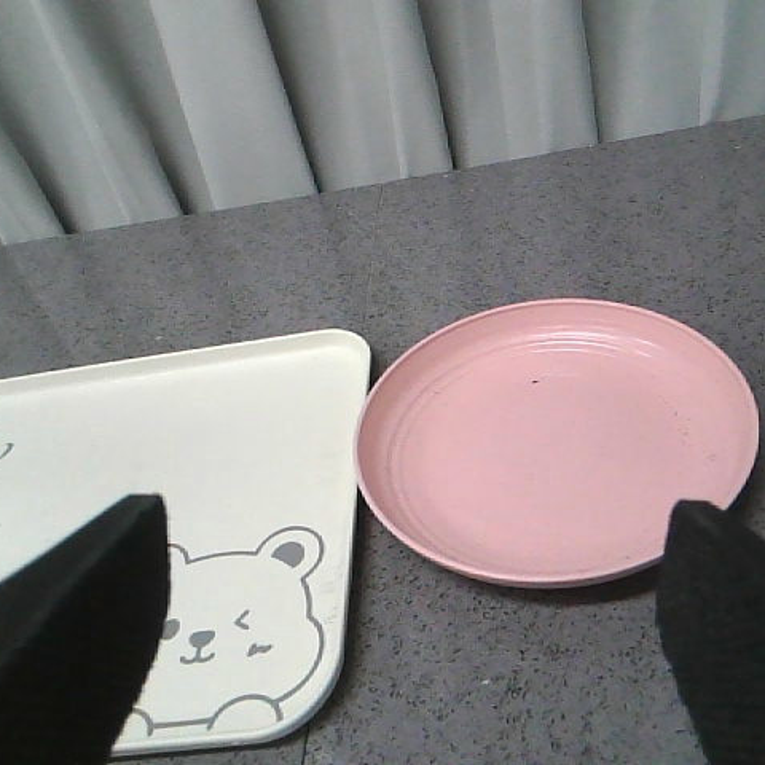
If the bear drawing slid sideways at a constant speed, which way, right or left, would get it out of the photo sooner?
Left

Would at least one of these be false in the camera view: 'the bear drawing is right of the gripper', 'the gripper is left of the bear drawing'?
Yes

